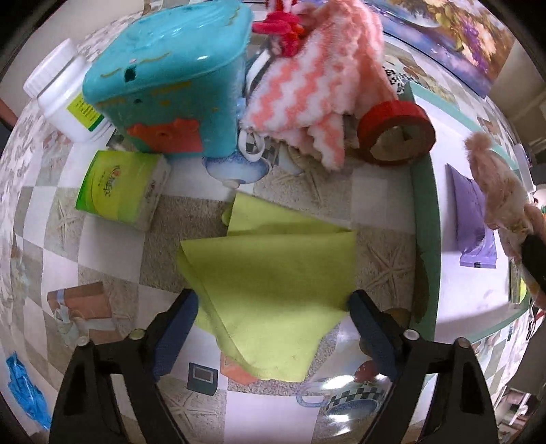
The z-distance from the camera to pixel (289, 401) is 0.109 m.
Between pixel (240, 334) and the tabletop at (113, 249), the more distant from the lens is the tabletop at (113, 249).
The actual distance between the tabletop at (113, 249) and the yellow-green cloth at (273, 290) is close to 0.114 m.
